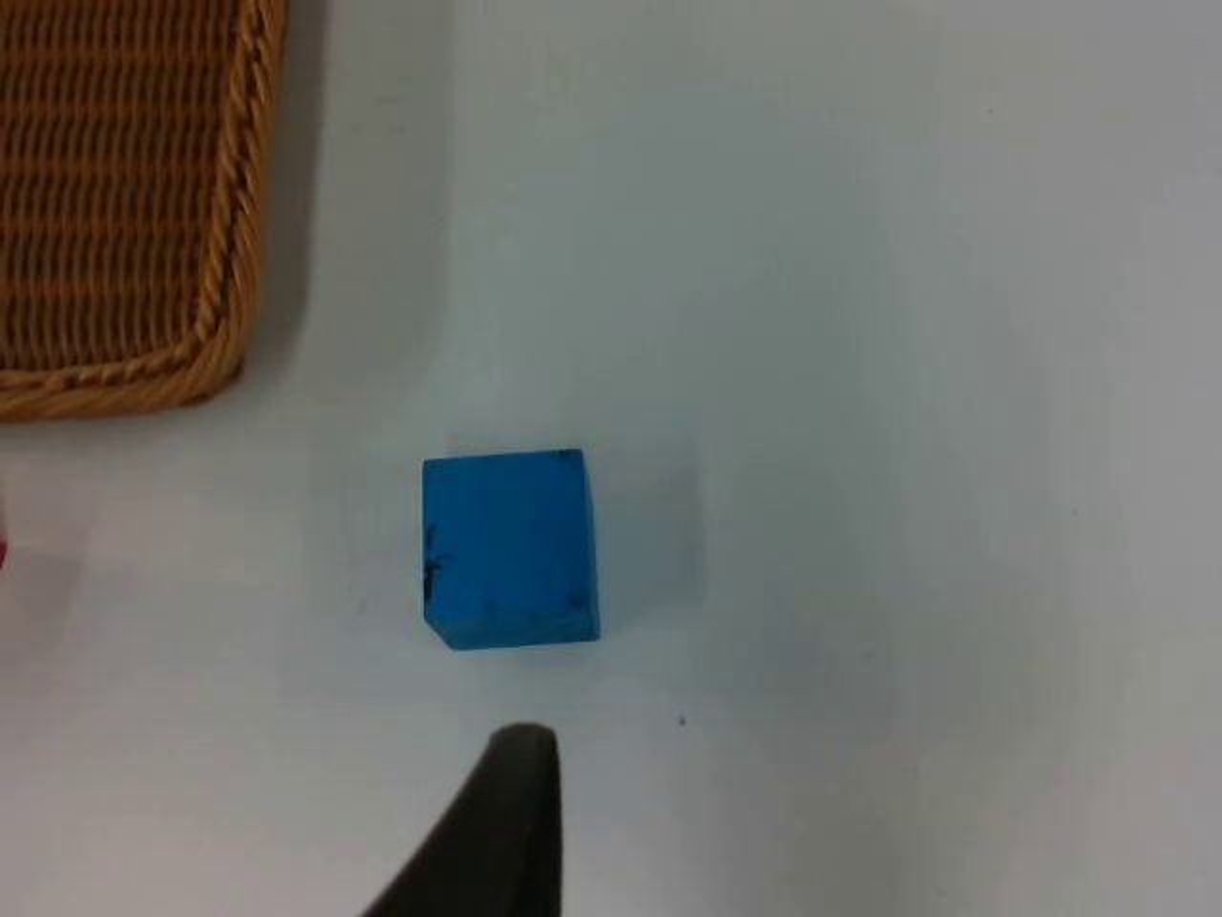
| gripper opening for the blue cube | 5.0 centimetres |
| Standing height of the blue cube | 4.9 centimetres |
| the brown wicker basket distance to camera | 43.8 centimetres |
